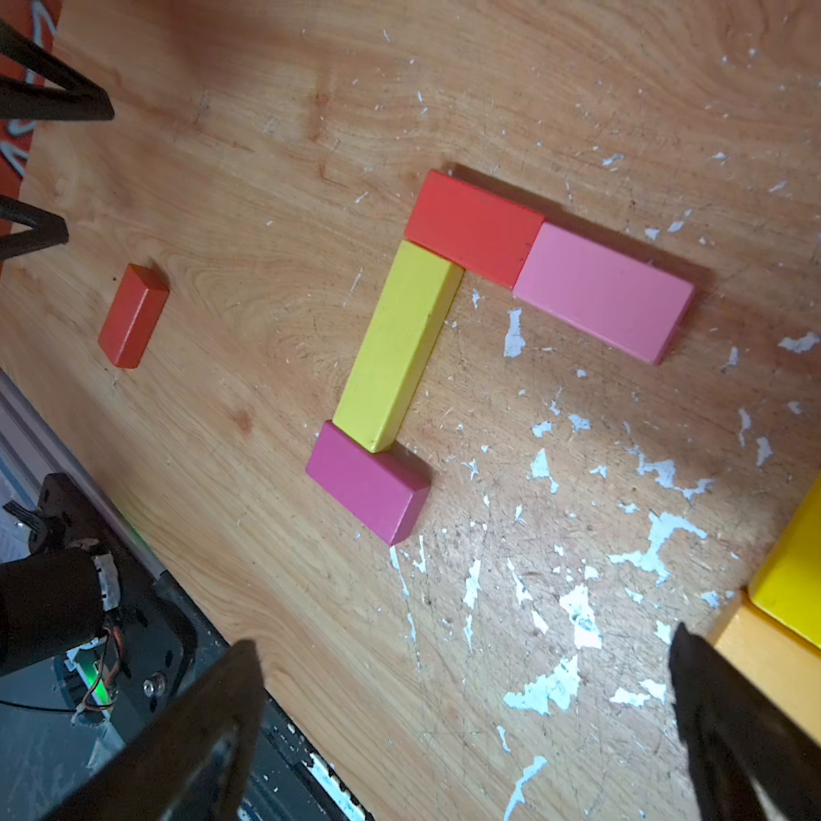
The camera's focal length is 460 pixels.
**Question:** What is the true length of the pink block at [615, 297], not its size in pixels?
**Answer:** 6.0 cm

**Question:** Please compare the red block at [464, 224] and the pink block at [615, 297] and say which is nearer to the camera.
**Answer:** The pink block

